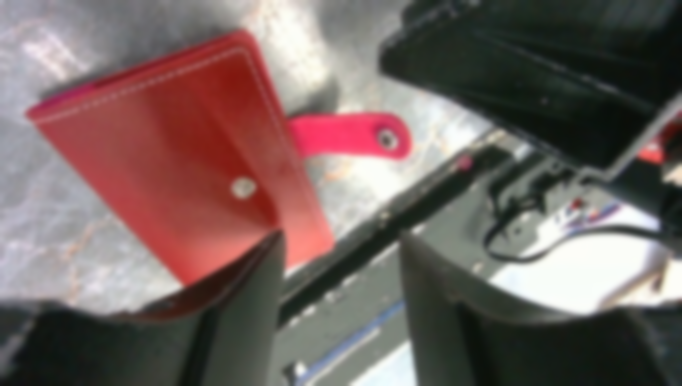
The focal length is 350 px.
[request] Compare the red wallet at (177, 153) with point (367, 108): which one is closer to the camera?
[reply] red wallet at (177, 153)
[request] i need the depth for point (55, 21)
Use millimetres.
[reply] 108
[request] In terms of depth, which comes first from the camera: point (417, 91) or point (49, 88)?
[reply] point (49, 88)
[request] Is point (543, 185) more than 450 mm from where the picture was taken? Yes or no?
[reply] No.
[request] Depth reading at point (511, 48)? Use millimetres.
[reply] 96
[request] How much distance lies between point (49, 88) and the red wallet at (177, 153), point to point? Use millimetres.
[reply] 45
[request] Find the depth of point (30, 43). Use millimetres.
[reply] 109
